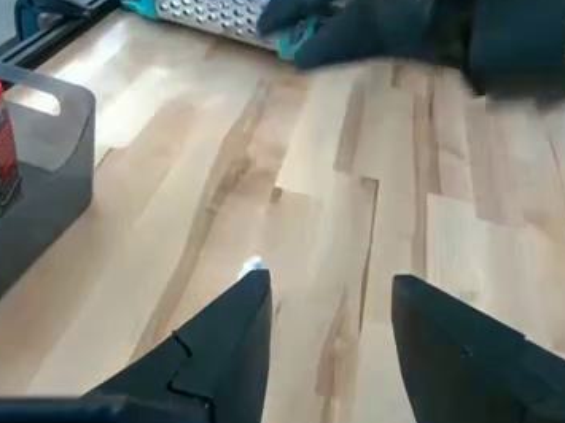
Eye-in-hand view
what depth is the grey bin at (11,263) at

The depth is 31.8 cm.

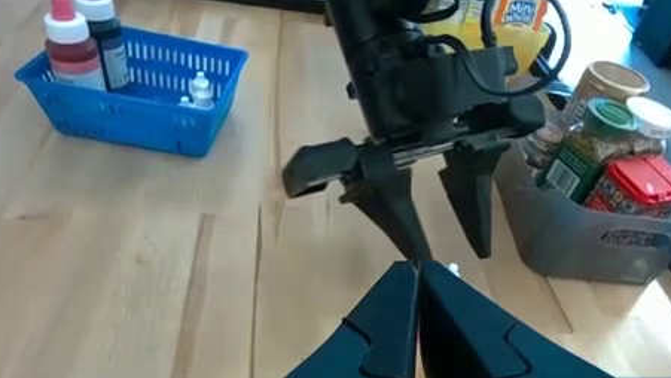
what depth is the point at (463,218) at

The depth is 33.9 cm.

